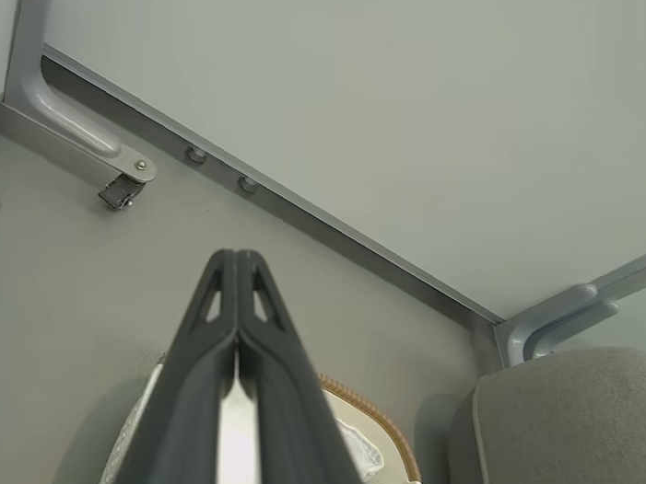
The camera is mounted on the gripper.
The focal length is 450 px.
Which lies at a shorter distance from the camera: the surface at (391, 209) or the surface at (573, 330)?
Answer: the surface at (391, 209)
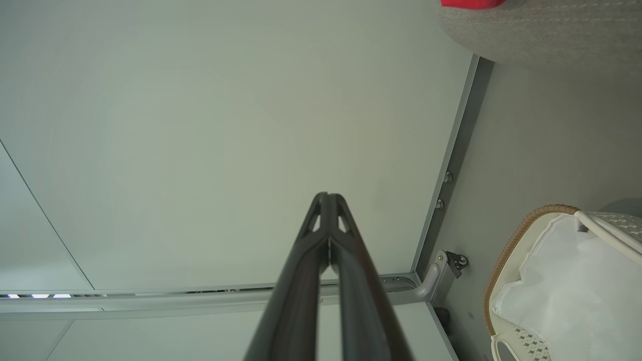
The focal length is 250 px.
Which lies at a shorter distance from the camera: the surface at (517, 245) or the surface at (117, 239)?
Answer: the surface at (517, 245)
